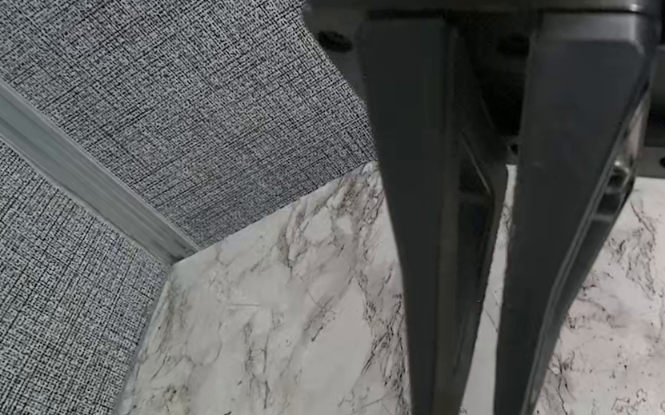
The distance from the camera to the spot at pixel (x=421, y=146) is 10.2 cm.
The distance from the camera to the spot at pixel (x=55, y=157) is 80.4 cm.
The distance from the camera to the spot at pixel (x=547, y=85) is 9.0 cm.
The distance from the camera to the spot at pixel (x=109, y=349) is 76.0 cm.
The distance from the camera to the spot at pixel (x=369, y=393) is 45.7 cm.
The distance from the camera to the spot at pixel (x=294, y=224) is 71.3 cm.
